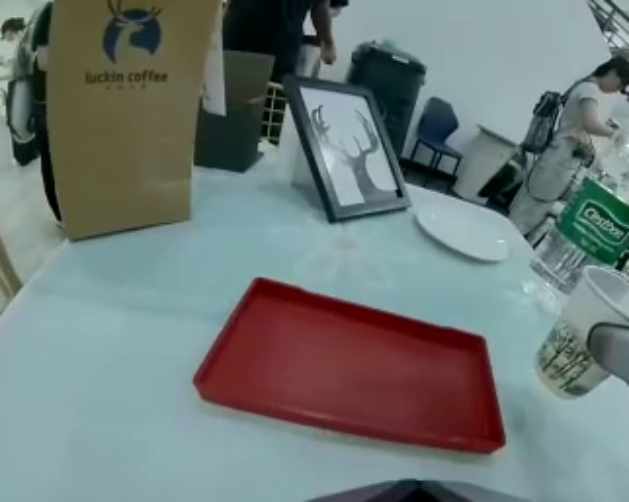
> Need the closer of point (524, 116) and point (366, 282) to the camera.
point (366, 282)
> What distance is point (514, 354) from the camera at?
8.6in
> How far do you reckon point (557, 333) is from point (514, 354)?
3.4in
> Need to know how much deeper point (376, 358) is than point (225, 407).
1.4in
